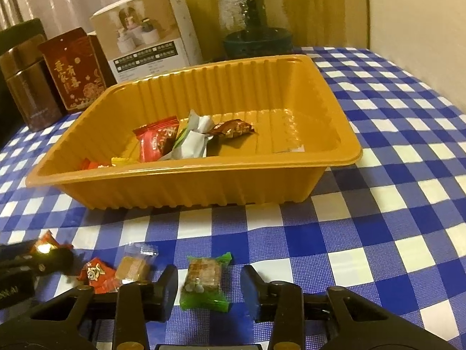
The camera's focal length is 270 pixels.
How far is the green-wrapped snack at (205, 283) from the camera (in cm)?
17.3
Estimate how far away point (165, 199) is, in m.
0.221
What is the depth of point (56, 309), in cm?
7.2
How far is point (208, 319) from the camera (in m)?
0.158
